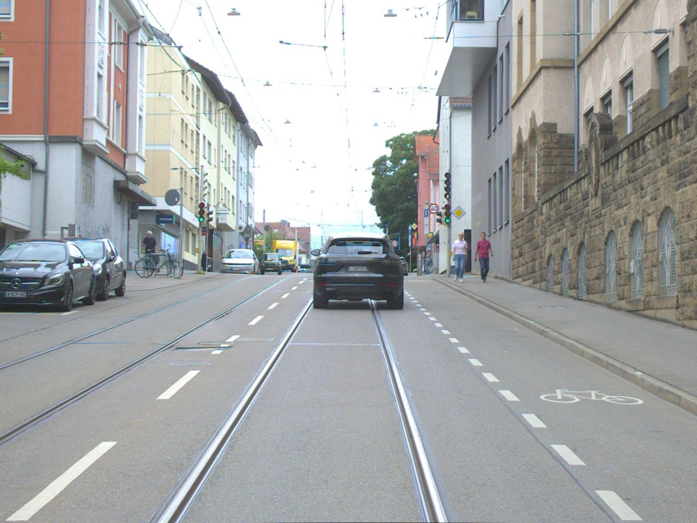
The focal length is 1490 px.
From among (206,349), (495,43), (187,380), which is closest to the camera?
(187,380)

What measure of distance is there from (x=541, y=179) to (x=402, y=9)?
8826 mm

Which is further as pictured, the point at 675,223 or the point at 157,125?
the point at 157,125

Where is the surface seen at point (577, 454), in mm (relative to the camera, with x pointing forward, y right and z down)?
(10976, 1686, 1412)

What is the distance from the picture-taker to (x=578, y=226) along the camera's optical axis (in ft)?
124

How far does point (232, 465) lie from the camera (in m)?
10.3

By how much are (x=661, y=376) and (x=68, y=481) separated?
8609 mm

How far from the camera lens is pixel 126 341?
845 inches

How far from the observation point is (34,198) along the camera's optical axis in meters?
49.7

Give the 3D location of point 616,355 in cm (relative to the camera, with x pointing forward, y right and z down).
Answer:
(1916, 344, 121)

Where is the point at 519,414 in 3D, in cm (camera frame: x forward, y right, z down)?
(1334, 154, 136)

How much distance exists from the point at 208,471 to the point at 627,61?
28.8 m

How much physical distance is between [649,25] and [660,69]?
1.76 m

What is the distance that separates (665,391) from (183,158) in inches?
2562

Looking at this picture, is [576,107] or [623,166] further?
[576,107]

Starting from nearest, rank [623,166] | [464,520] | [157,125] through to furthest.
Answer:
[464,520] < [623,166] < [157,125]

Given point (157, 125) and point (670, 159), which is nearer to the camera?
point (670, 159)

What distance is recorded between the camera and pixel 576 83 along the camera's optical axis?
42.6 m

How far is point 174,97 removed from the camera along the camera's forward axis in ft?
259

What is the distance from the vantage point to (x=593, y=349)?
66.8 feet

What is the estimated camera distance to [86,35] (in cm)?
5152

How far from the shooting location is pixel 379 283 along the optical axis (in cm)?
3138

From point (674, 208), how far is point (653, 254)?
2795mm
